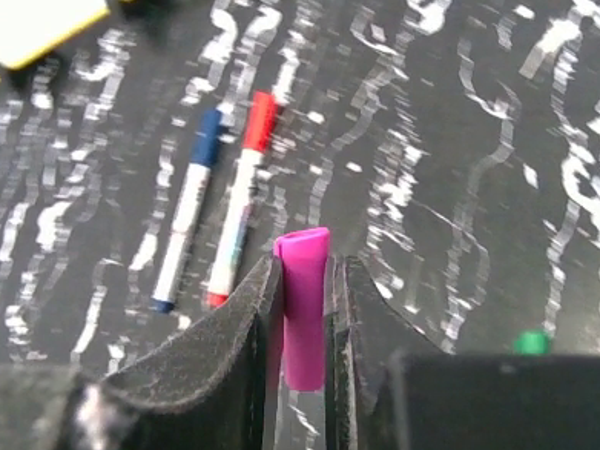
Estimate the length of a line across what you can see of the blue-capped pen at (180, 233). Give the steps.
Actual size ≈ 14.0 cm
Edges: (159, 310), (217, 108)
Size in pixels = sqrt((217 - 159)^2 + (310 - 108)^2) = 210 px
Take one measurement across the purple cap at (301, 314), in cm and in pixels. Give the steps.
Actual size ≈ 4.1 cm
Edges: (301, 231), (301, 390)
Size in pixels = 390 - 231 = 159 px
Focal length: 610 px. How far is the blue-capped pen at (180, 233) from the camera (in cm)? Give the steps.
Depth = focal length * actual size / size in pixels = 610 * 14.0 / 210 = 40.7 cm
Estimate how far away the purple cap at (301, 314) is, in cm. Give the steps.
Depth = focal length * actual size / size in pixels = 610 * 4.1 / 159 = 15.7 cm
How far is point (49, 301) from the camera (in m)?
0.458
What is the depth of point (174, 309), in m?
0.388
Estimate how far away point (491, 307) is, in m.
0.282
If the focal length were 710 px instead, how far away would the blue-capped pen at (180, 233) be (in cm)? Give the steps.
Depth = focal length * actual size / size in pixels = 710 * 14.0 / 210 = 47.3 cm
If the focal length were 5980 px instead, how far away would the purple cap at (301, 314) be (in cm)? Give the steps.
Depth = focal length * actual size / size in pixels = 5980 * 4.1 / 159 = 154.2 cm
